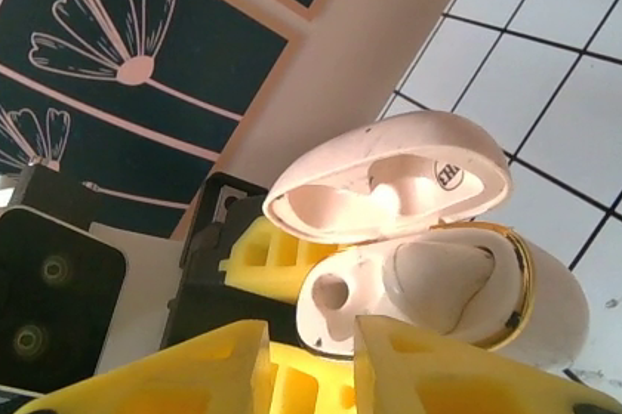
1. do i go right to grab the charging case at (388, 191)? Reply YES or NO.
YES
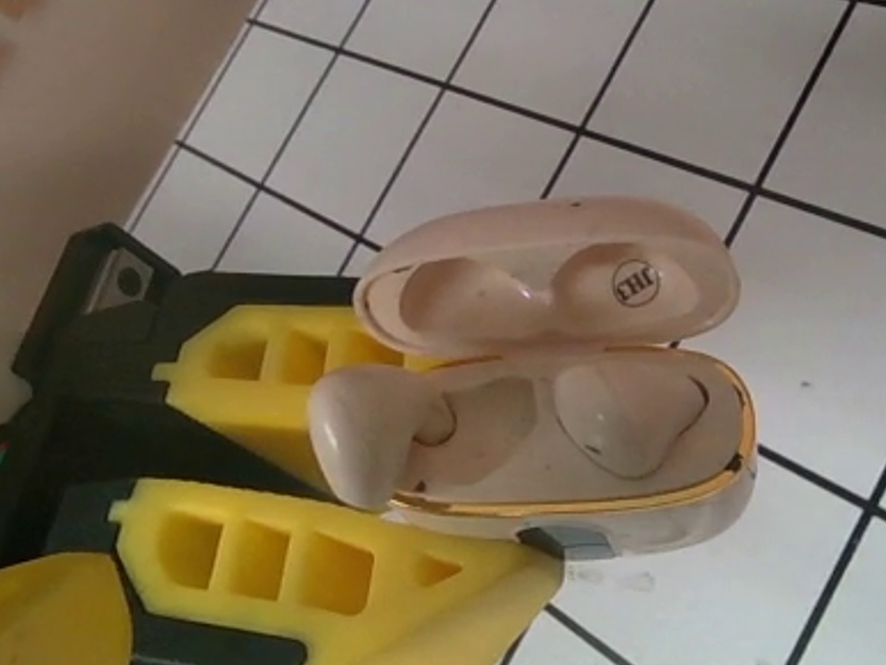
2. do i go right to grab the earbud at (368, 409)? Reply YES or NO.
NO
